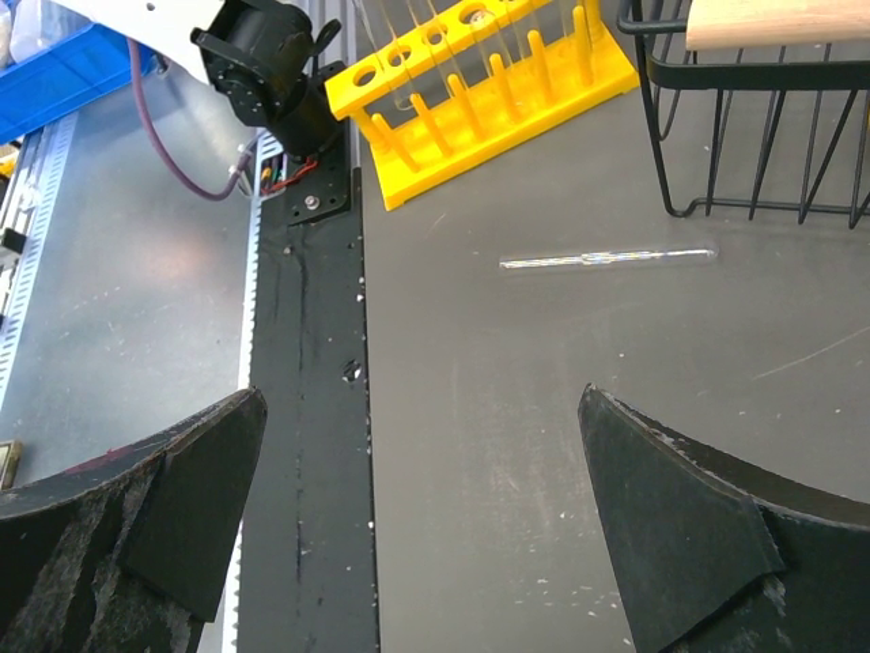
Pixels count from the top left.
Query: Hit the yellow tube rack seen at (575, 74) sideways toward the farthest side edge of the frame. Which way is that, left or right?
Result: left
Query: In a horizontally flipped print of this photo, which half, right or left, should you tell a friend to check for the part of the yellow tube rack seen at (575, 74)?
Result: left
